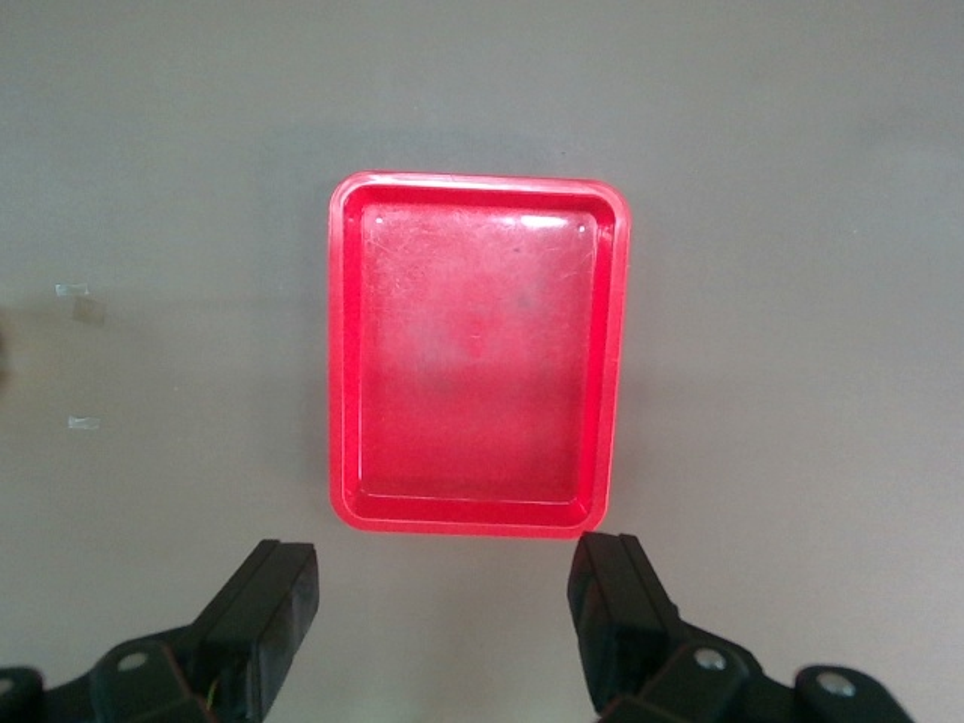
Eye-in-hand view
Input: Not the length, the width: how wide is the red tray located at (476, 289)?
Output: 10.3 inches
Input: what depth is the red tray located at (476, 289) at
Output: 21.6 inches
